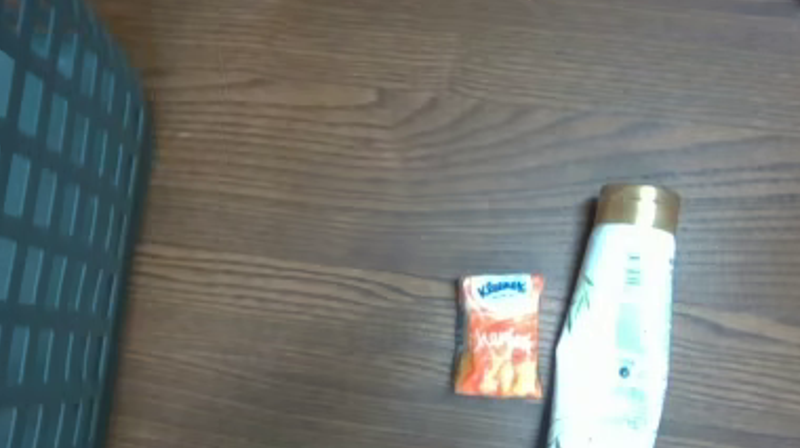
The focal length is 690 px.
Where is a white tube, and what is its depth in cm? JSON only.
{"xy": [615, 337], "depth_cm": 39.7}
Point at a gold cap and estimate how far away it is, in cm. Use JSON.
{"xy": [634, 205], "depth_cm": 40.9}
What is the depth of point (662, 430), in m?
0.42
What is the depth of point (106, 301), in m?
0.41
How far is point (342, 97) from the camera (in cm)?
46.1
